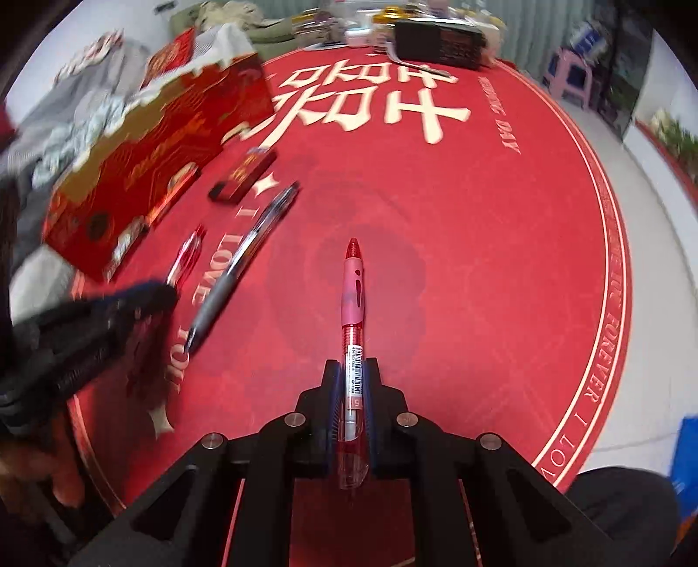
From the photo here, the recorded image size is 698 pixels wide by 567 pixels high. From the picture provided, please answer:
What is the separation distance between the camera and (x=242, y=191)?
195mm

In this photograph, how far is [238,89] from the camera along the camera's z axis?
20.5 cm

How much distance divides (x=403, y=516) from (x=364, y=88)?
0.422 m

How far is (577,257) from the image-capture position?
14.0cm

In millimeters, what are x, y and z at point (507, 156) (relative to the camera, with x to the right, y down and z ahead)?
(141, -128, 189)

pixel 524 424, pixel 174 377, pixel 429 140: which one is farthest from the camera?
pixel 429 140

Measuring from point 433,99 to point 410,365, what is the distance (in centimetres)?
30.4

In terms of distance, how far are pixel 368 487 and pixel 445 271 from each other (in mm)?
122

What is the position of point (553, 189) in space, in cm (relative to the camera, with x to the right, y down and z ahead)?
(17.4, -9.4, 16.9)

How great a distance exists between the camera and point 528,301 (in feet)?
0.436

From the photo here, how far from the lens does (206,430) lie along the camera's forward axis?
0.123m

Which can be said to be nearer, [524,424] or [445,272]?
[524,424]

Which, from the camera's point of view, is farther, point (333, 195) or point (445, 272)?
point (333, 195)

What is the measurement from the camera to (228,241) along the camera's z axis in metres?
0.178

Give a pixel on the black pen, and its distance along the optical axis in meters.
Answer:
(244, 257), 0.159 meters

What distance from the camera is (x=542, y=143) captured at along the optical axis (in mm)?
199

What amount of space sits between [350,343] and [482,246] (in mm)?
101

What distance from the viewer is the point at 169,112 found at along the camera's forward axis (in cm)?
16.2
